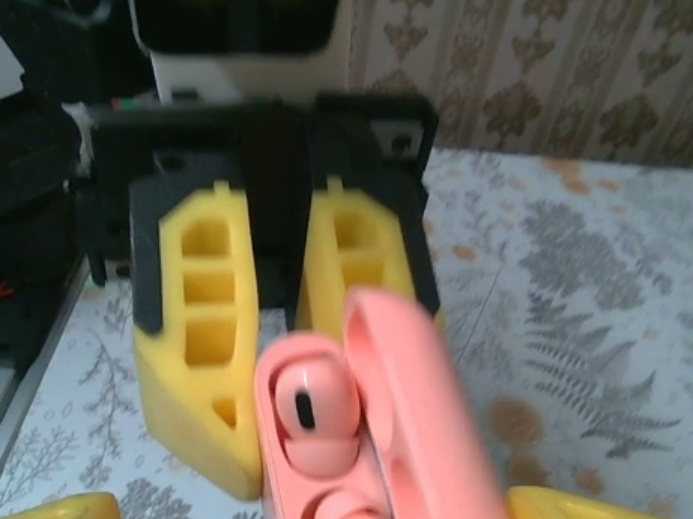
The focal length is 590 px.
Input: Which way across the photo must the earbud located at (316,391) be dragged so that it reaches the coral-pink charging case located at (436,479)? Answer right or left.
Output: right
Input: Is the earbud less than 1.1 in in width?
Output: yes
